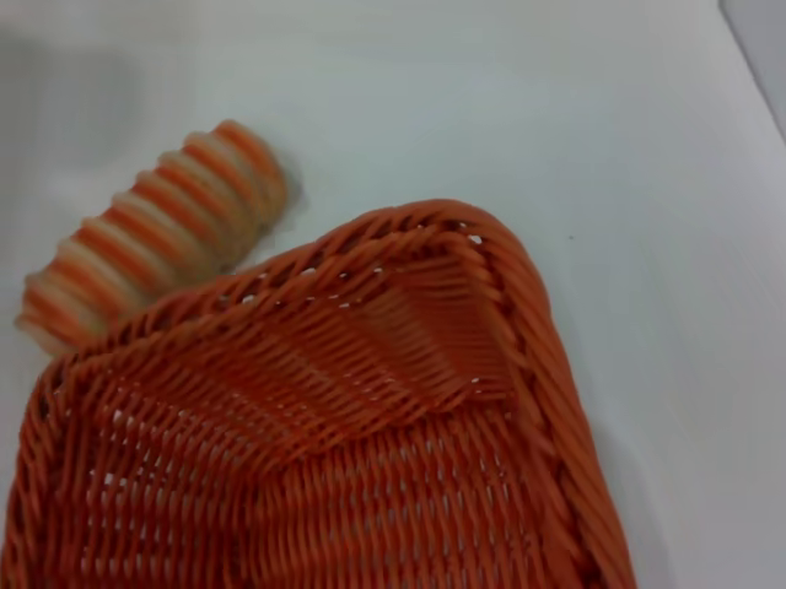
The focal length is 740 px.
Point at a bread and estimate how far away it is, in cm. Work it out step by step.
Location: (147, 227)
Opposite edges: (35, 340), (271, 151)
Size in the image = √((271 − 35)² + (340 − 151)²) = 302 px
Actual size ≈ 14.2 cm
Depth = focal length × actual size ÷ size in the image = 740 × 14.2 ÷ 302 = 34.8 cm
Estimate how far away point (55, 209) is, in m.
0.42
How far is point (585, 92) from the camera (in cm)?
43.0
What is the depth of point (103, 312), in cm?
33.3
